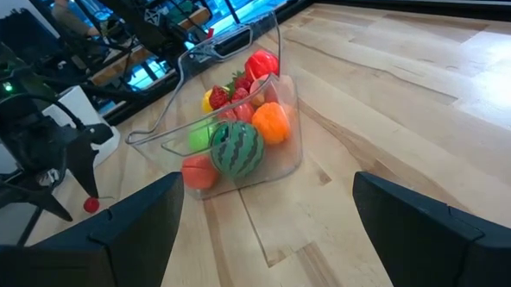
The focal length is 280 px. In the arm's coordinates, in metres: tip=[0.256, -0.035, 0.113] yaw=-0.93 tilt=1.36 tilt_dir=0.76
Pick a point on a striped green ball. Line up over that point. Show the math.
Striped green ball: at (236, 138)
Where the gripper would land: below the picture
Gap right in the picture ≈ -0.061 m
Gap up in the picture ≈ 0.155 m
Picture right, in the arm's axes = (cos(yaw), sin(yaw)) = (cos(-0.93), sin(-0.93)) = (0.598, -0.802)
Picture up, in the arm's axes = (-sin(yaw), cos(yaw)) = (0.802, 0.598)
Move = gap right · picture right + gap up · picture up = -0.061 · (0.598, -0.802) + 0.155 · (0.802, 0.598) = (0.088, 0.142) m
Goal = tip + move = (0.256, -0.035) + (0.088, 0.142) = (0.344, 0.107) m
Length of the move = √(0.088² + 0.142²) = 0.167 m
Lined up before the move (within 0.02 m)? 0.167 ≥ 0.02, so no
